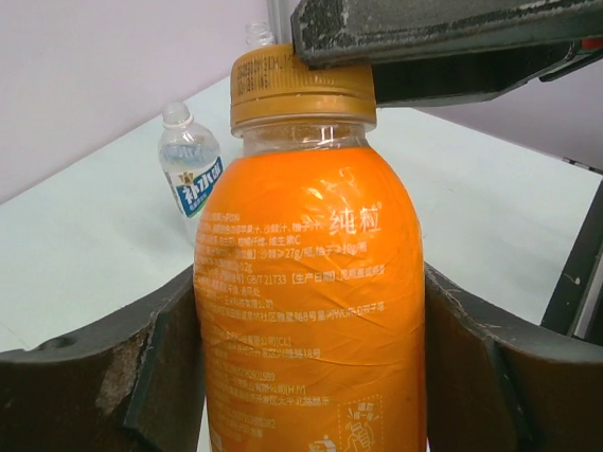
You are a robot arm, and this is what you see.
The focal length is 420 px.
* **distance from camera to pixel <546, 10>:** 8.6 centimetres.
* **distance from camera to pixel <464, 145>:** 66.9 centimetres.
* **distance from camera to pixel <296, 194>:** 9.6 centimetres.
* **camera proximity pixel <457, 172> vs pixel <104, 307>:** Pixel <104, 307>.
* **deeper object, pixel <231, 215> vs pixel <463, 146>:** Pixel <463, 146>.
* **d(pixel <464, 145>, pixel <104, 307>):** 57.9 centimetres.
